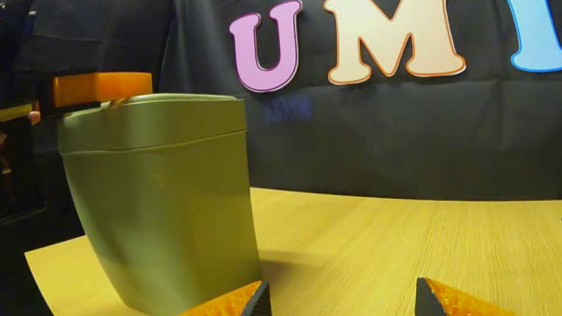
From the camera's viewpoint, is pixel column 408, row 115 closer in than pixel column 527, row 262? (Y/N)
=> N
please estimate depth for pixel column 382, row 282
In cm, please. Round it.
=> 40 centimeters
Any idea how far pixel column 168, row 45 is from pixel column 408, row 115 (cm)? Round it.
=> 115 centimeters
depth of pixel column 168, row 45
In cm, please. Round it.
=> 125 centimeters
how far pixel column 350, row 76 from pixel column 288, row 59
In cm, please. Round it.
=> 23 centimeters
